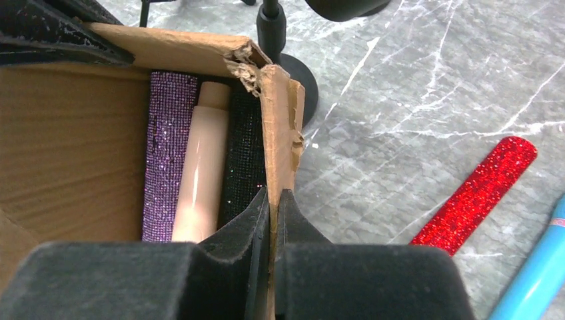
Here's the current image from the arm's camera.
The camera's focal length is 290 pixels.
Q: Forward gap along the approach axis between gripper tips and the glittery red microphone at (487, 185)? No need to be exact.
A: 99 millimetres.
Q: The cardboard box at (73, 106) within 200 millimetres of the fingers' ends? Answer yes or no.
A: Yes.
Q: How far sideways must you move the gripper to be aligned with the glittery red microphone at (487, 185)? No need to be exact.
A: Right: 223 millimetres.
